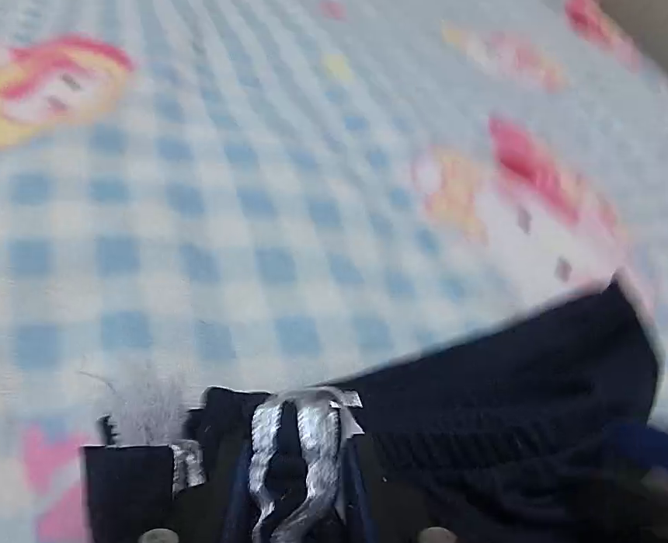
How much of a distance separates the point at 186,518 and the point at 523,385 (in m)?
0.123

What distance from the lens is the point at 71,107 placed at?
0.181m

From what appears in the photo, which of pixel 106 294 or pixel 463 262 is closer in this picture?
pixel 106 294

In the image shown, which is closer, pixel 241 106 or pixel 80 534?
pixel 80 534

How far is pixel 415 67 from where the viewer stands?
0.382 metres

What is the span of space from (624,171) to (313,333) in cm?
39.9

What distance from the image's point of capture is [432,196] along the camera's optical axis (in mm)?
252

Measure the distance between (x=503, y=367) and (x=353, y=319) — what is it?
5.8 cm

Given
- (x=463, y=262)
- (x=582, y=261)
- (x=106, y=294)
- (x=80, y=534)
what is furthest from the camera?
(x=582, y=261)

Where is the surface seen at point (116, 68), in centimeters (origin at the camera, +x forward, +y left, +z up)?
(21.8, 11.1, 11.0)

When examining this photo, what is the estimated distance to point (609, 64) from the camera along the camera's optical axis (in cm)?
58.7

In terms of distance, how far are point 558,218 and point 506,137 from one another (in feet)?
0.279

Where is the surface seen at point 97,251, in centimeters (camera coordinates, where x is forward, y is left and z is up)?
(14.0, 7.5, 0.8)

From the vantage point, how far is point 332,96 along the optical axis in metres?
0.286

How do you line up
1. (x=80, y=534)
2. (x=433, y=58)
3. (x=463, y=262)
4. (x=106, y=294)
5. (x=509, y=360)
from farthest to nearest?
(x=433, y=58) → (x=463, y=262) → (x=509, y=360) → (x=106, y=294) → (x=80, y=534)

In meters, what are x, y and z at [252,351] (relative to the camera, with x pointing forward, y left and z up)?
(0.147, 0.025, -0.025)

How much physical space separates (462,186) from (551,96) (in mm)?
314

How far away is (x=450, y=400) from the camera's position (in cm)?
14.8

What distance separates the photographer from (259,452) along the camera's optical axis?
10.3cm

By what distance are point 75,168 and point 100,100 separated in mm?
55

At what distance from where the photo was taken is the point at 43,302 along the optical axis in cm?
12.3

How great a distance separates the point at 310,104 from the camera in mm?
270
